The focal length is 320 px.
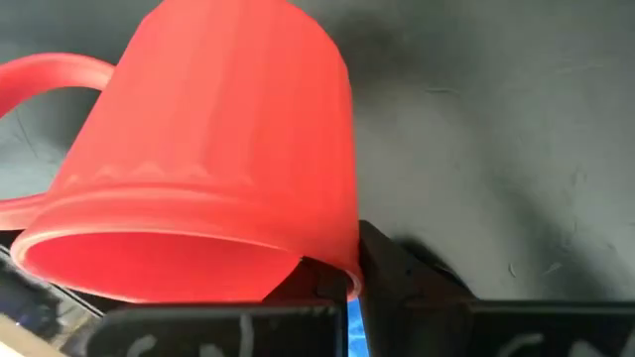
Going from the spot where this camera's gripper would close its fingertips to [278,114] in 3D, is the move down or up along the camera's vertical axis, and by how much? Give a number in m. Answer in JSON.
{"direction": "up", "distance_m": 0.034}

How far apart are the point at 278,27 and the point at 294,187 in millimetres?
47

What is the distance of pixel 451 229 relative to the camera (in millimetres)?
245

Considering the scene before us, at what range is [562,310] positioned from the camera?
0.115ft

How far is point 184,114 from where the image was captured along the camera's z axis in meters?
0.068

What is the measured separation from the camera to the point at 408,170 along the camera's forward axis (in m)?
0.232

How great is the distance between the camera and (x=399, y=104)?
21.3 cm

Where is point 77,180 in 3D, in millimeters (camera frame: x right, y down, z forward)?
(-50, 0, 65)

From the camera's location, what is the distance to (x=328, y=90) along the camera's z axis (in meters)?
0.093

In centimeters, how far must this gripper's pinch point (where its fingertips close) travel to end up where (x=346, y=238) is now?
3.1

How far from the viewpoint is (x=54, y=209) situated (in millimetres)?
63

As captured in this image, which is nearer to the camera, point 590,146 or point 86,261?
point 86,261

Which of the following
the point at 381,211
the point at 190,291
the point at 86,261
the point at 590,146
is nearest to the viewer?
the point at 86,261

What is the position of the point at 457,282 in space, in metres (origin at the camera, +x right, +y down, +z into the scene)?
(0.114, 0.083, 0.264)

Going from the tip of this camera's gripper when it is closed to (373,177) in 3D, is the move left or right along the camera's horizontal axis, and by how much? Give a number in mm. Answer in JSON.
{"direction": "right", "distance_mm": 30}

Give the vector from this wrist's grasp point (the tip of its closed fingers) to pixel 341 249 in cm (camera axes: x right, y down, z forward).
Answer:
(-0.5, -0.2, -3.0)

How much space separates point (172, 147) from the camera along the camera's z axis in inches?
2.52

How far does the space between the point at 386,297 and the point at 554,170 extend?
0.654 feet

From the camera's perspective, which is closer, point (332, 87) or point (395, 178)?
point (332, 87)

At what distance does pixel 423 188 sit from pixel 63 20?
30.6 centimetres

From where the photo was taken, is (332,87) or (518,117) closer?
(332,87)

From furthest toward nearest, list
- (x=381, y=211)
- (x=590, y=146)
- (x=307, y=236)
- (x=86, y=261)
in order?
(x=381, y=211) > (x=590, y=146) > (x=86, y=261) > (x=307, y=236)

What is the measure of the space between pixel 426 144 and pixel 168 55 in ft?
0.590

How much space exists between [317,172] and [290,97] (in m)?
0.020

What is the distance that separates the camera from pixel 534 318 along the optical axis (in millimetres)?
35

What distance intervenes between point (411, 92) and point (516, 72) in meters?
0.061

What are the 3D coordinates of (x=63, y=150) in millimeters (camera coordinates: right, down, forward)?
(-252, -31, 312)
